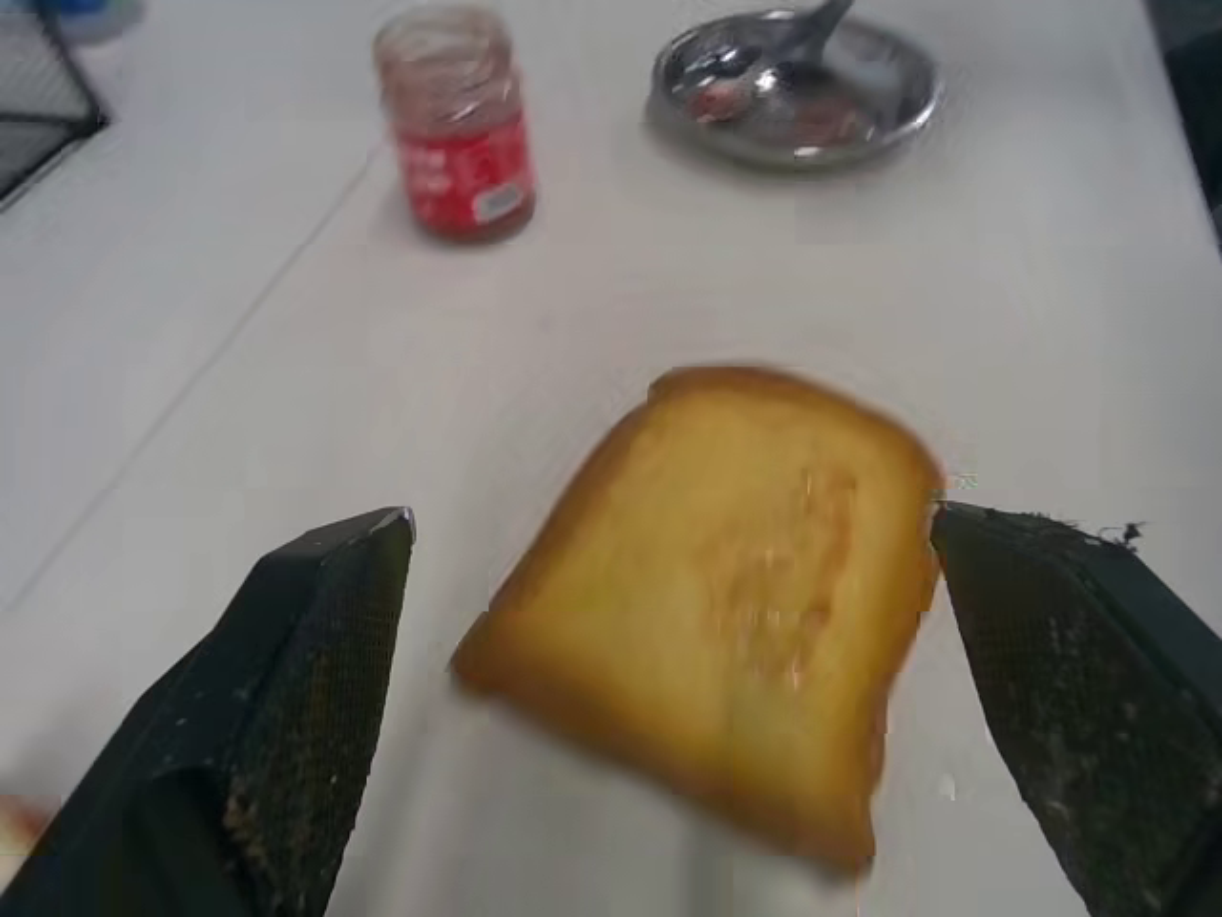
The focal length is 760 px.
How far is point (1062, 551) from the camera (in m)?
0.074
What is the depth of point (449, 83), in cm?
27.8
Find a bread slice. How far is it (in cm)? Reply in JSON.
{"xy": [707, 619], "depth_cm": 19.8}
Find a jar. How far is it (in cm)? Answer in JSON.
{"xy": [443, 58], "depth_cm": 27.8}
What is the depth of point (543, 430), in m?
0.265
